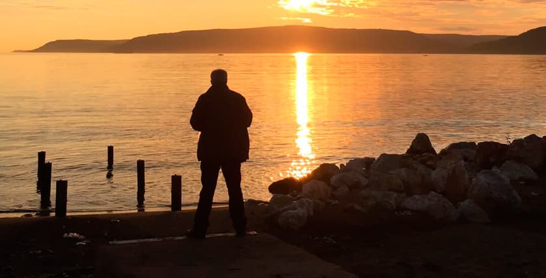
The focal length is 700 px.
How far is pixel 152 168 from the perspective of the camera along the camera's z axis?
26266 mm

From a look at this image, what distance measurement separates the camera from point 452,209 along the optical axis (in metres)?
12.3

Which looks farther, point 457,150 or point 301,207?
point 457,150

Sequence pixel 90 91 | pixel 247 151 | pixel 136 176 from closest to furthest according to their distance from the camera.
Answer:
pixel 247 151
pixel 136 176
pixel 90 91

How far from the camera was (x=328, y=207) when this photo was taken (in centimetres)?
1308

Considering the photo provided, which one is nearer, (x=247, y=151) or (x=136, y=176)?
(x=247, y=151)

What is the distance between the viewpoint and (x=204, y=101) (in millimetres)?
8922

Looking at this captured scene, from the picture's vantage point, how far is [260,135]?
122ft

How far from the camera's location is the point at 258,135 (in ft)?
123

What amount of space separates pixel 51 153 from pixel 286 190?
15.0 m

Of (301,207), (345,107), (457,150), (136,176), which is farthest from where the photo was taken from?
(345,107)

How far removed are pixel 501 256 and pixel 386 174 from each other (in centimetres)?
546

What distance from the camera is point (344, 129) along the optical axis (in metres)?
41.0

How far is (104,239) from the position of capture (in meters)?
11.5

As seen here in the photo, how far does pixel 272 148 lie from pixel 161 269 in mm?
24720

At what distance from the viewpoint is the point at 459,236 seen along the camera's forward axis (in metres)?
11.0

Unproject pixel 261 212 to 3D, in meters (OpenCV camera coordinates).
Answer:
(-0.21, 1.39, 13.22)

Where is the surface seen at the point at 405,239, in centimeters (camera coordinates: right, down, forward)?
(208, 158, 1099)

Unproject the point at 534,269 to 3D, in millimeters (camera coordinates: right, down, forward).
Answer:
(3441, 1718, 9219)

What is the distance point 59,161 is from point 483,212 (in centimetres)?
2006

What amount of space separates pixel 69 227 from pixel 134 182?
1151 centimetres

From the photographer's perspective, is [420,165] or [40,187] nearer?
[420,165]

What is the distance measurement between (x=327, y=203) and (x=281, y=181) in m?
6.88
